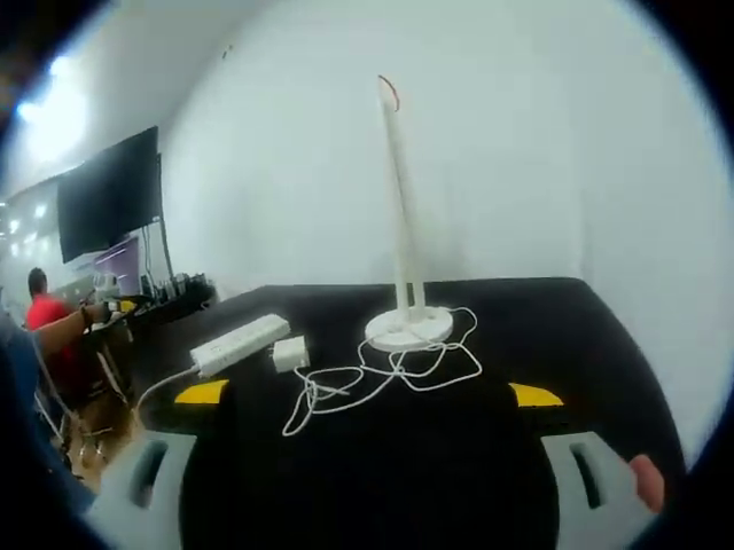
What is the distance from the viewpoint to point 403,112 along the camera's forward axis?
577 mm

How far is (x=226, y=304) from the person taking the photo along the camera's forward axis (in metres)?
0.800

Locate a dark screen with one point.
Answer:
(109, 195)

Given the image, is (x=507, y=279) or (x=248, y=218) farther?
(x=248, y=218)

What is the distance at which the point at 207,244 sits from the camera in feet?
4.336

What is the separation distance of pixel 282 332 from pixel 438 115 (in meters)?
0.664

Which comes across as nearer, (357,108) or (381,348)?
(381,348)

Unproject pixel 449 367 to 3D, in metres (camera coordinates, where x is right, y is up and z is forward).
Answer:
(0.098, -0.111, 0.273)

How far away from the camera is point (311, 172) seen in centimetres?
77.5

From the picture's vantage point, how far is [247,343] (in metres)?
0.387

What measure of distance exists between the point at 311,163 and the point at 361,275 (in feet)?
1.418

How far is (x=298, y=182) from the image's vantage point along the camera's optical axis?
2.666ft

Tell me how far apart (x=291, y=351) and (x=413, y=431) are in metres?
0.211

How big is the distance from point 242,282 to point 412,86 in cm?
117.4

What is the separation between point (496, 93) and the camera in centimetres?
43.7

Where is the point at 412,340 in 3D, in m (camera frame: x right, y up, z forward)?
(0.060, -0.090, 0.332)

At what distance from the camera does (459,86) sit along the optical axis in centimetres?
47.7

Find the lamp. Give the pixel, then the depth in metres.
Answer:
(400, 206), 0.356 metres

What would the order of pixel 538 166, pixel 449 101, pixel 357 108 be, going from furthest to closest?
pixel 357 108 → pixel 449 101 → pixel 538 166
